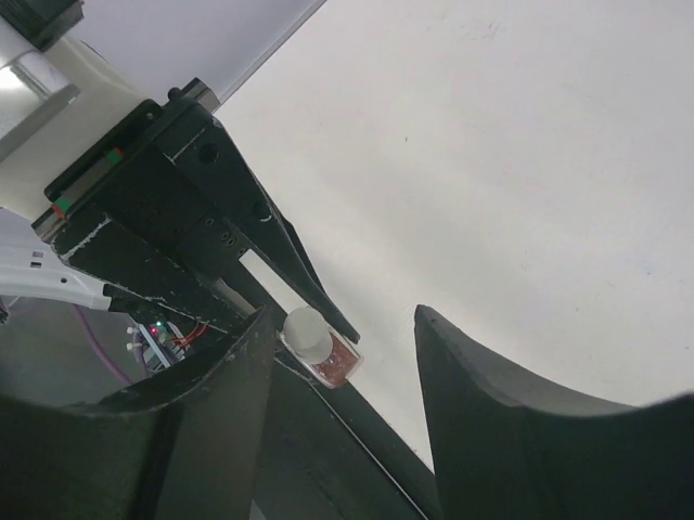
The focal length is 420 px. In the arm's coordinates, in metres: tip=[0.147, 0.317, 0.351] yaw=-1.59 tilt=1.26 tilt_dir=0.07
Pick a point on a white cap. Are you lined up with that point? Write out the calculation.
White cap: pixel (307, 333)
Where the gripper would land if lowered vertically: (435, 389)
Gap right in the image: about -0.024 m
Gap up in the image: about 0.001 m
Image right, in the arm's axes = (cos(yaw), sin(yaw)) = (cos(-1.59), sin(-1.59)) = (-0.019, -1.000)
Image up, in the arm's axes = (-sin(yaw), cos(yaw)) = (1.000, -0.019)
Move = gap right * image right + gap up * image up = -0.024 * (-0.019, -1.000) + 0.001 * (1.000, -0.019) = (0.001, 0.024) m
Goal = tip + move = (0.147, 0.317) + (0.001, 0.024) = (0.148, 0.341) m
Distance to move = sqrt(0.001^2 + 0.024^2) = 0.024 m
Lined up (within 0.02 m)? 0.024 >= 0.02, so no
